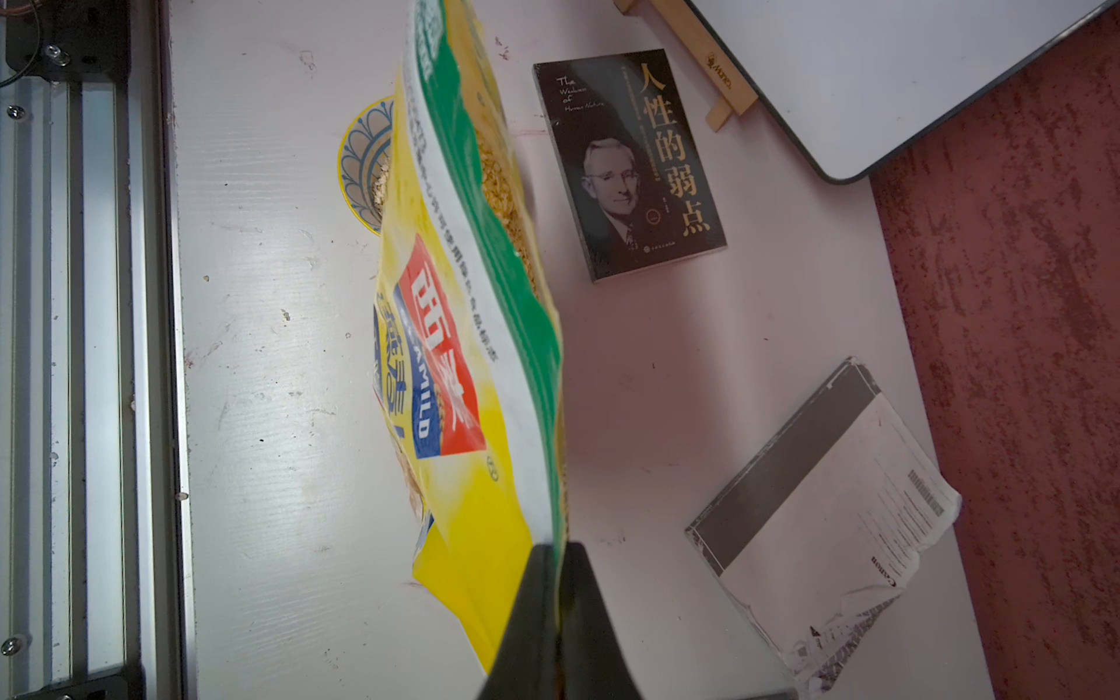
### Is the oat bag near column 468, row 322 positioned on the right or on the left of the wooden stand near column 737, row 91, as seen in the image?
left

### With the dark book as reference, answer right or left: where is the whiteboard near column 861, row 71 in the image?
right

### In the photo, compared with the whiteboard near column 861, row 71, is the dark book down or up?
down

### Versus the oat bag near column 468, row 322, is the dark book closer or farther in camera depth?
farther

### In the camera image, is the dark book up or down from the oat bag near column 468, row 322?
up

